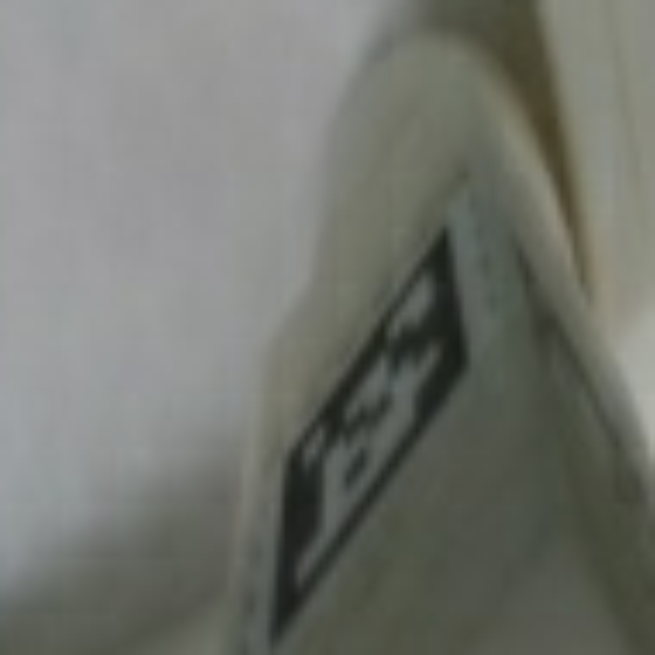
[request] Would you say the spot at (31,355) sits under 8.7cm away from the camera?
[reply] No.
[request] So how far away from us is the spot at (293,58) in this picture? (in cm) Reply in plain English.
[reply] The depth at the spot at (293,58) is 14.7cm.
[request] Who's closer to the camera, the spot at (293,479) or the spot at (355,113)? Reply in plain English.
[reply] In the depth comparison of the spot at (293,479) and the spot at (355,113), the closer one is the spot at (293,479).
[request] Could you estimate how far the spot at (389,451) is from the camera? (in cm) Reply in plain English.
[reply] The z-distance from the camera to the spot at (389,451) is 8.7cm.
